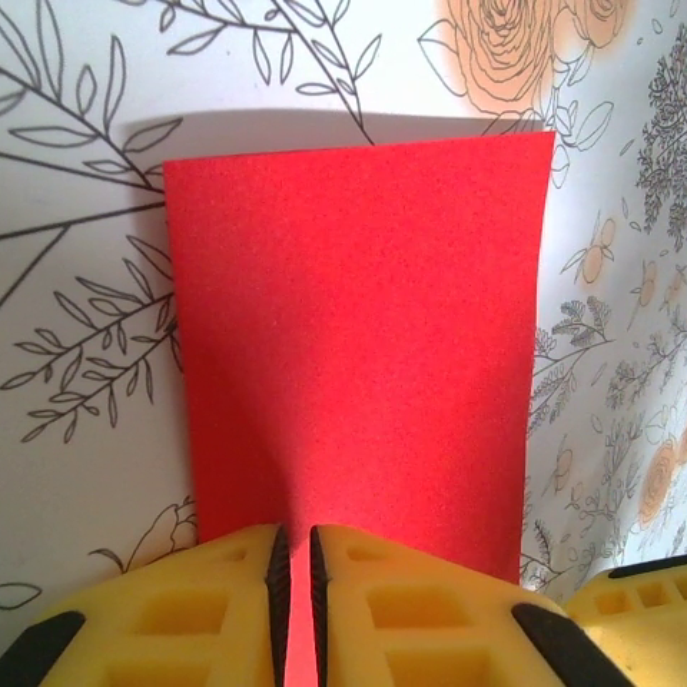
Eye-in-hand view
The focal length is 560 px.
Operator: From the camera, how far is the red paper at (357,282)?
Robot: 91 millimetres
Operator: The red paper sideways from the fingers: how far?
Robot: 10 millimetres right
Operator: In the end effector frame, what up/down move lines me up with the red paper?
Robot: 41 millimetres up
